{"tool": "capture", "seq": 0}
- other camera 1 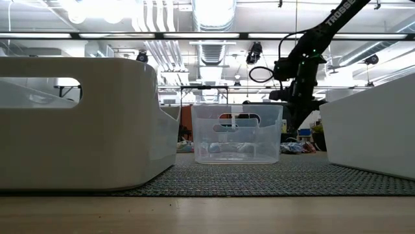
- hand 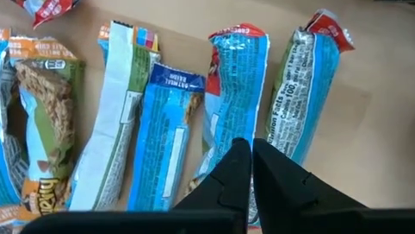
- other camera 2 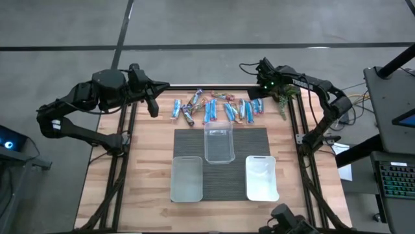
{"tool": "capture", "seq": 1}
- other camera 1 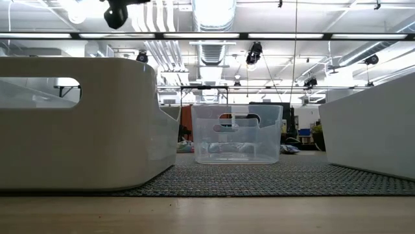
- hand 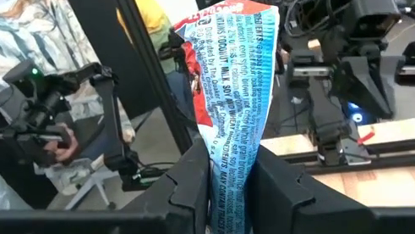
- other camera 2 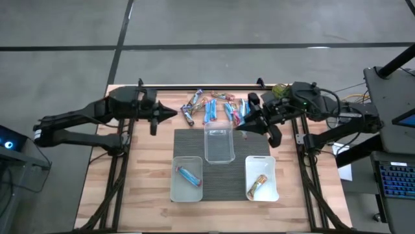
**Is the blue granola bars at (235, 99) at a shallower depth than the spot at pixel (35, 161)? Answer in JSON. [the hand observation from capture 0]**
{"value": true}

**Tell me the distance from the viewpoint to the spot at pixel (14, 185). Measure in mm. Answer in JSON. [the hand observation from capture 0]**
{"value_mm": 193}

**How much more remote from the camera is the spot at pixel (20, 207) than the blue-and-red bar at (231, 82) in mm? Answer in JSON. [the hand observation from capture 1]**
{"value_mm": 2094}

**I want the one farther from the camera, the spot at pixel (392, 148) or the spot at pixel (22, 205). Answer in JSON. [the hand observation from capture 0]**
{"value": "spot at pixel (22, 205)"}

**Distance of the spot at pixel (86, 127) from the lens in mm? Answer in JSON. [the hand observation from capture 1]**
{"value_mm": 2345}

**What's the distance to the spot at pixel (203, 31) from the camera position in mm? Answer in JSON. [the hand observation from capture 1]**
{"value_mm": 82}

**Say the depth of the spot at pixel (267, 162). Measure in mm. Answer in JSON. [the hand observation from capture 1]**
{"value_mm": 85}

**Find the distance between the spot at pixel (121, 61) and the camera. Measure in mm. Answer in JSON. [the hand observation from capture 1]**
{"value_mm": 3355}

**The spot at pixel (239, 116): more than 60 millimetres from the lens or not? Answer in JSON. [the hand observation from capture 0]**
{"value": true}

